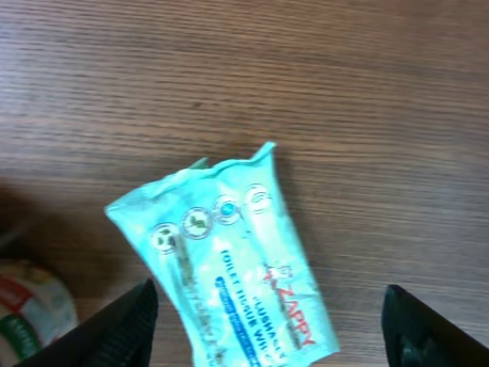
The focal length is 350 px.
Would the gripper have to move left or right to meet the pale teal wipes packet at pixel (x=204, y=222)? Left.
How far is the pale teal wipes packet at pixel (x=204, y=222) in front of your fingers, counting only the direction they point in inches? 2.4 inches.
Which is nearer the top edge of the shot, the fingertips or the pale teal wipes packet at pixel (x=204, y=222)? The pale teal wipes packet at pixel (x=204, y=222).
